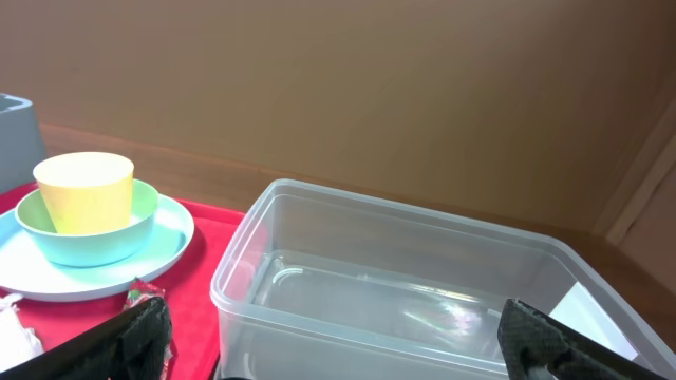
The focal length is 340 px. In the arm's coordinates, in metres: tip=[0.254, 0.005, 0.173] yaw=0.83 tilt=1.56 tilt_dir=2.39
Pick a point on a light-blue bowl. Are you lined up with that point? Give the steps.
Light-blue bowl: at (95, 249)
Going straight down, the gripper lands: below the picture
Offset right in the picture ≈ -0.190 m
Offset up in the picture ≈ 0.181 m
Picture right, in the arm's axes = (cos(yaw), sin(yaw)) = (cos(0.83), sin(0.83)) = (0.675, 0.738)
Picture up, in the arm's axes = (-sin(yaw), cos(yaw)) = (-0.738, 0.675)
Move = offset right × picture right + offset up × picture up = -0.190 × (0.675, 0.738) + 0.181 × (-0.738, 0.675) = (-0.262, -0.018) m
New position = tip + move = (0.254, 0.005) + (-0.262, -0.018) = (-0.008, -0.013) m
Distance to move = √((-0.262)² + (-0.018)²) = 0.263 m
Lined up (within 0.02 m)? 0.263 ≥ 0.02, so no
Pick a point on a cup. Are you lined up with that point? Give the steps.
Cup: at (86, 178)
Going straight down, the gripper lands: below the picture
Offset right in the picture ≈ -0.208 m
Offset up in the picture ≈ 0.205 m
Picture right, in the arm's axes = (cos(yaw), sin(yaw)) = (cos(0.83), sin(0.83)) = (0.675, 0.738)
Picture up, in the arm's axes = (-sin(yaw), cos(yaw)) = (-0.738, 0.675)
Move = offset right × picture right + offset up × picture up = -0.208 × (0.675, 0.738) + 0.205 × (-0.738, 0.675) = (-0.292, -0.015) m
New position = tip + move = (0.254, 0.005) + (-0.292, -0.015) = (-0.038, -0.010) m
Distance to move = √((-0.292)² + (-0.015)²) = 0.292 m
Lined up (within 0.02 m)? 0.292 ≥ 0.02, so no
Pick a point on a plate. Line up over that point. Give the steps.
Plate: at (48, 281)
Going straight down, the gripper lands: below the picture
Offset right in the picture ≈ -0.222 m
Offset up in the picture ≈ 0.164 m
Picture right, in the arm's axes = (cos(yaw), sin(yaw)) = (cos(0.83), sin(0.83)) = (0.675, 0.738)
Picture up, in the arm's axes = (-sin(yaw), cos(yaw)) = (-0.738, 0.675)
Move = offset right × picture right + offset up × picture up = -0.222 × (0.675, 0.738) + 0.164 × (-0.738, 0.675) = (-0.271, -0.053) m
New position = tip + move = (0.254, 0.005) + (-0.271, -0.053) = (-0.017, -0.048) m
Distance to move = √((-0.271)² + (-0.053)²) = 0.276 m
Already lined up (within 0.02 m)? 0.276 ≥ 0.02, so no
